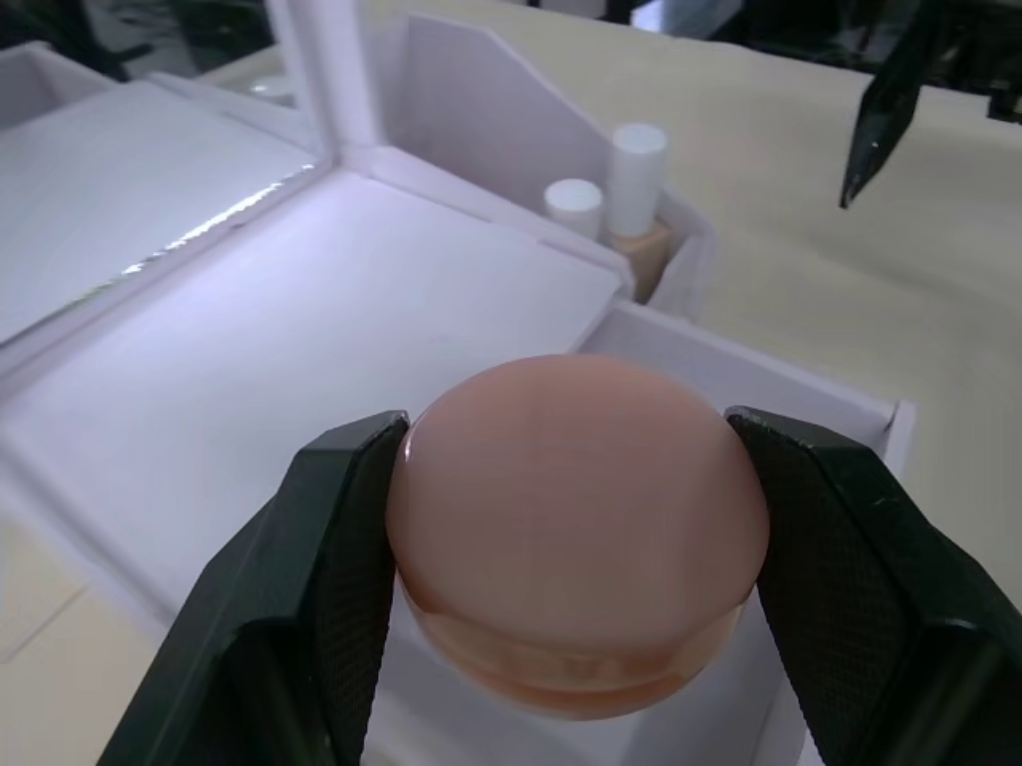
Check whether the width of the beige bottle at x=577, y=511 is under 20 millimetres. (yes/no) no
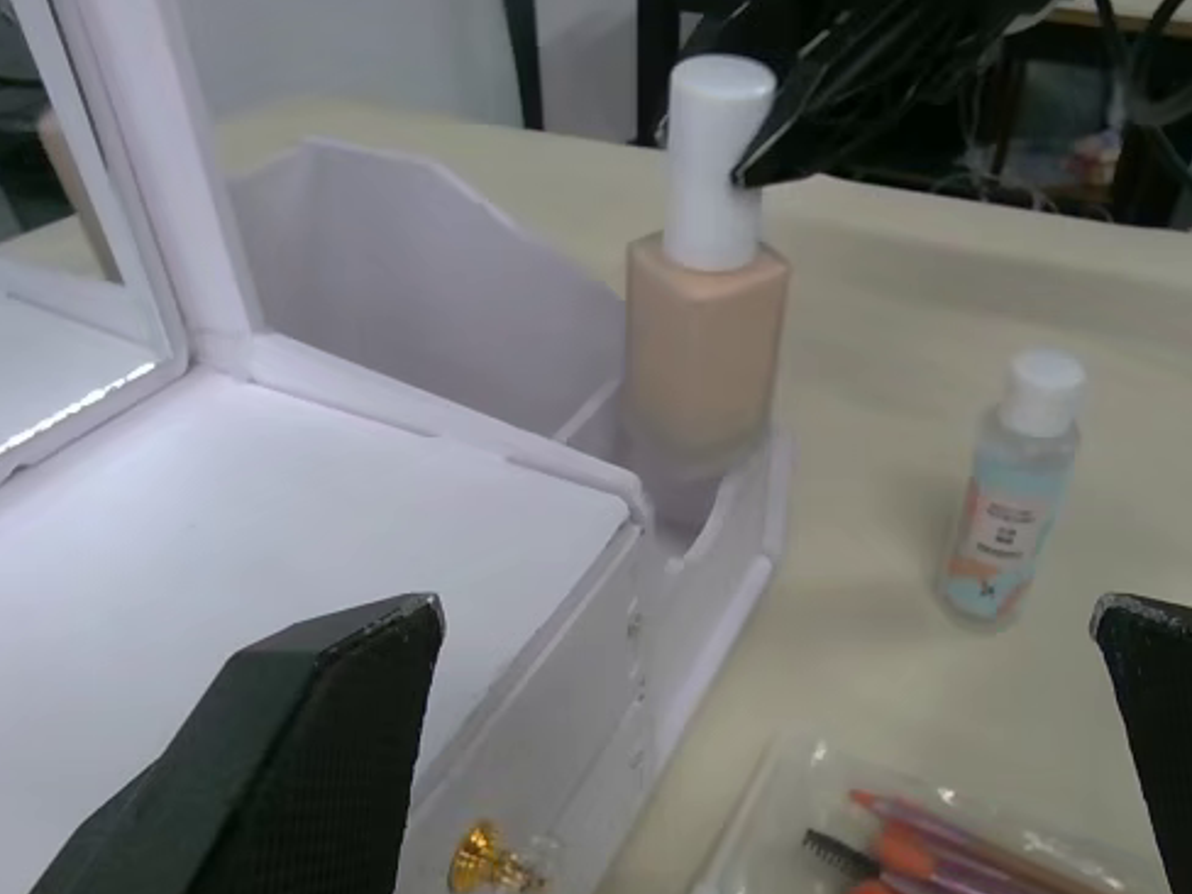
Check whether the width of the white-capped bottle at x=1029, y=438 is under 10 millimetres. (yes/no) no
